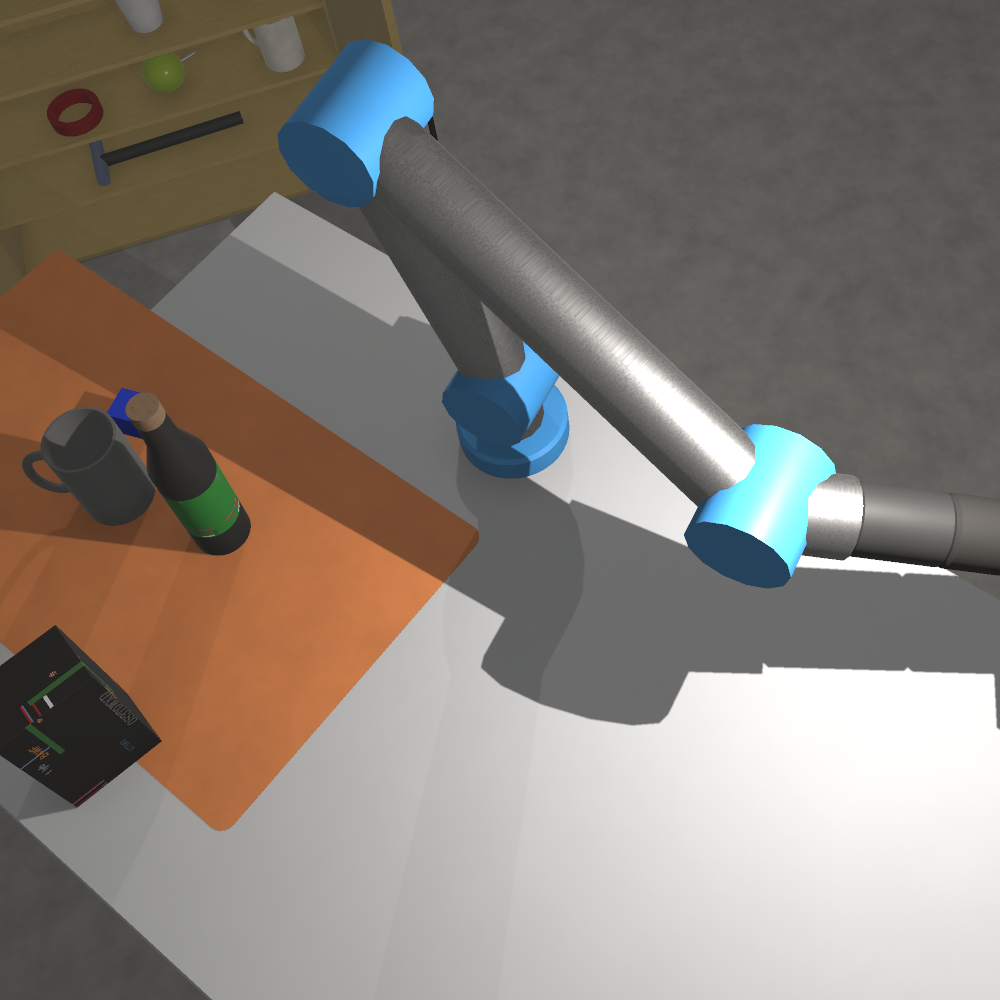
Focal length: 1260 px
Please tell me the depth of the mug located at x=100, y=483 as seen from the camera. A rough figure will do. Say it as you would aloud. One hundred twenty-four centimetres.
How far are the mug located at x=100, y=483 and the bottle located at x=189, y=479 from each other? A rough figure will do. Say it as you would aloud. Fourteen centimetres.
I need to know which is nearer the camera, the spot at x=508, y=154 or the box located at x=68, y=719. The box located at x=68, y=719.
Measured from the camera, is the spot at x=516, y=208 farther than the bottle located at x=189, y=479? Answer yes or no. Yes.
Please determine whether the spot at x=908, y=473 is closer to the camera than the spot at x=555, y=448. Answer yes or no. No.
